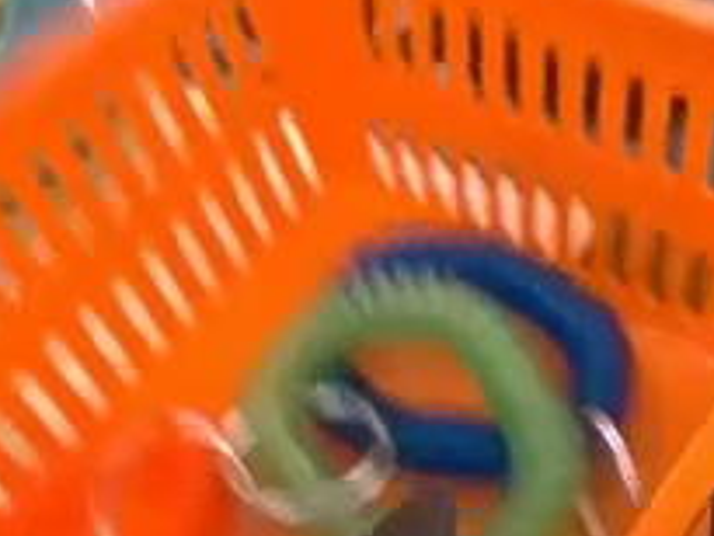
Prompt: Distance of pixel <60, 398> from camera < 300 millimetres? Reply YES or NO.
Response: YES.

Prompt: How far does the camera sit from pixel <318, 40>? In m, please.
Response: Around 0.199 metres.

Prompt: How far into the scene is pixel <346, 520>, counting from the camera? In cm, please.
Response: Around 17.0 centimetres.

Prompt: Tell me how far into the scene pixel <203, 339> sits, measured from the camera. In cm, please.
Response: Around 20.0 centimetres.

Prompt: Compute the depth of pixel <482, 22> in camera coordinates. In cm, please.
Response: Around 17.6 centimetres.

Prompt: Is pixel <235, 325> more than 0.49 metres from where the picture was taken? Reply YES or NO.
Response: NO.

